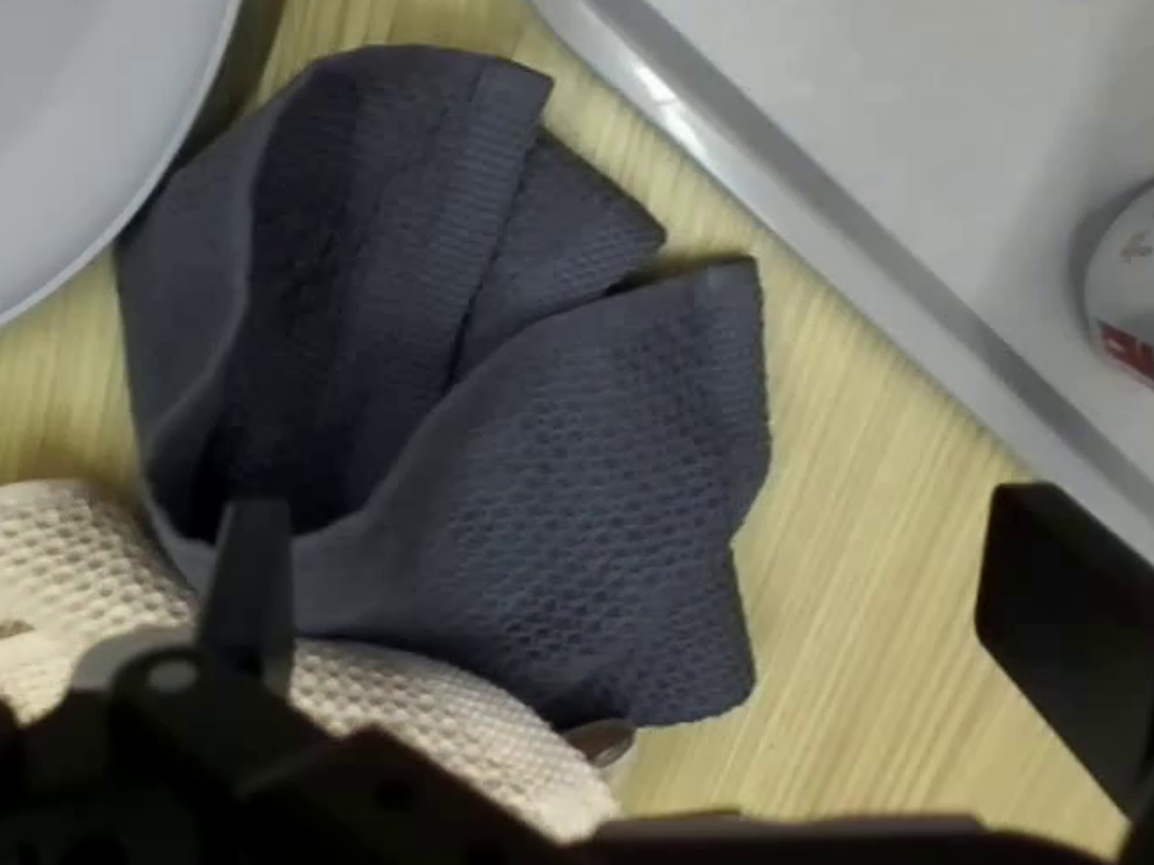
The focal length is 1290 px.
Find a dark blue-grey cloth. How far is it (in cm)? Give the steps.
Position in the image: (420, 365)
Opposite edges: (131, 386), (761, 386)
Size in the image = 761 - 131 = 630 px
True size ≈ 16.1 cm
Distance from the camera = focal length · true size / size in the image = 1290 · 16.1 / 630 = 33.0 cm
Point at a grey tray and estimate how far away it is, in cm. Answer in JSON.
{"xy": [936, 39], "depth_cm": 31.6}
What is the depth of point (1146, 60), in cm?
32.1
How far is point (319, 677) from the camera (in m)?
0.31
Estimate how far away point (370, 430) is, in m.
0.33
